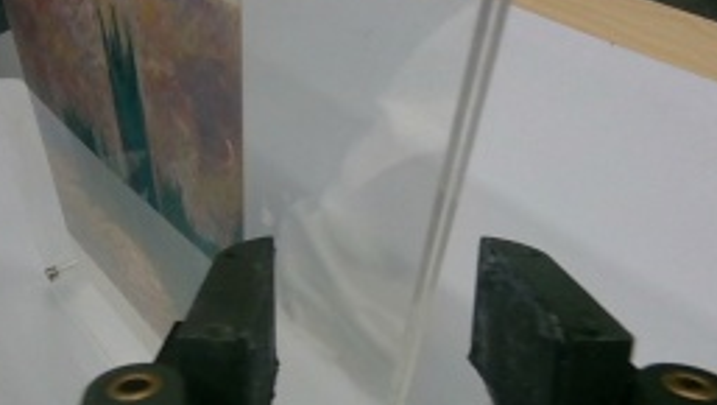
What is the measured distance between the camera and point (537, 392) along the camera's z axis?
0.08 m

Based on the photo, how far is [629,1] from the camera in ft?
1.73

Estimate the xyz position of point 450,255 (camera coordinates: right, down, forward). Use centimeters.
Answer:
(5.0, 2.9, 33.2)

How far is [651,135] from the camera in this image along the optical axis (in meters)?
0.38

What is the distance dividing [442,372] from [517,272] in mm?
208

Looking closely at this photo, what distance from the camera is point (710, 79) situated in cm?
41.3

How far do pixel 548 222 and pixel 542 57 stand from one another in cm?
15.6

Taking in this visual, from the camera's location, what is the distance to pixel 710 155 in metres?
0.37

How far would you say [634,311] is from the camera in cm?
30.0

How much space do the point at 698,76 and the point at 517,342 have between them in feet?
1.32

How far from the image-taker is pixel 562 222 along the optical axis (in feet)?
1.12

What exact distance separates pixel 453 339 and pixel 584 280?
0.08m

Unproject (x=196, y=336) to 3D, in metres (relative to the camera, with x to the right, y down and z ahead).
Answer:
(-0.020, 0.017, 0.073)

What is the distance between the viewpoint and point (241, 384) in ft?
0.24

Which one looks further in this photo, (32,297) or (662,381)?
(32,297)

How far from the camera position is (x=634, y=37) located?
1.612 feet

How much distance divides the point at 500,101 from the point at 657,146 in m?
0.10

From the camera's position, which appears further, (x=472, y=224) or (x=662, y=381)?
(x=472, y=224)

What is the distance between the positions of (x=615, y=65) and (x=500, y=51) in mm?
78

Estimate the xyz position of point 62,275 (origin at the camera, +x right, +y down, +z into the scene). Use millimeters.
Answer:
(-171, 42, 339)
